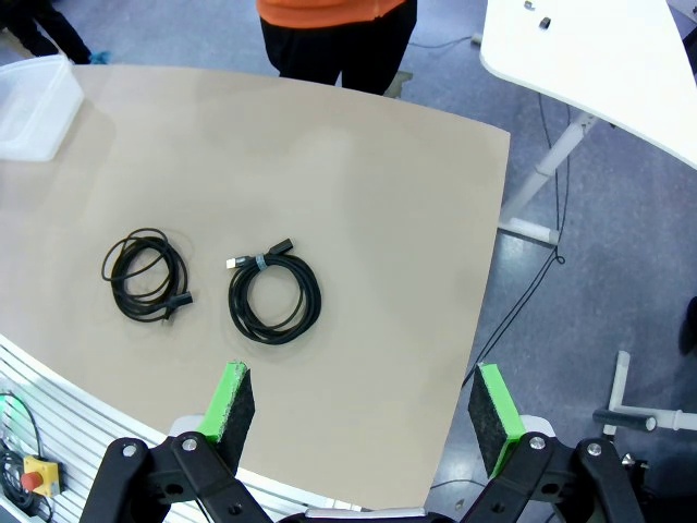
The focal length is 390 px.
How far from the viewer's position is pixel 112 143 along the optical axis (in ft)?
1.998

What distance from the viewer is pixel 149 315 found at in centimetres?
53.3

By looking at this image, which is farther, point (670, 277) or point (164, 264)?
point (670, 277)

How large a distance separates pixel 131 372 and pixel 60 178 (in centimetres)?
41.1

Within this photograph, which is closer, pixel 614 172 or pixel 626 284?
pixel 626 284

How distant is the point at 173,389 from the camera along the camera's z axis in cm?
50.5

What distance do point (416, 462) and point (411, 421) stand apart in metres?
0.058

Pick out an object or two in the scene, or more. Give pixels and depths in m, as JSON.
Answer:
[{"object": "bin", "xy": [38, 92], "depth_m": 0.639}]

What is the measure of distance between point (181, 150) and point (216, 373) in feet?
1.190

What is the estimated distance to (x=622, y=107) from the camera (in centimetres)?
61.8

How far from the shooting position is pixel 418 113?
23.49 inches

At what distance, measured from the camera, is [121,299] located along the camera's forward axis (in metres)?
0.533

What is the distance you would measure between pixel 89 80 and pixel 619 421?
6.148 feet

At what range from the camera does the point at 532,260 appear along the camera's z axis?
1.447m

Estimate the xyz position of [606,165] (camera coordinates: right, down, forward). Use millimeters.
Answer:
(1192, -496, 1532)

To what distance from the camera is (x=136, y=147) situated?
0.603 m

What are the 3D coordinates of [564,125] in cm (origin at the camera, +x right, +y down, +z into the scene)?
(100.4, -68.3, 158.3)

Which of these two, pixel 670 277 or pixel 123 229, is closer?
pixel 123 229
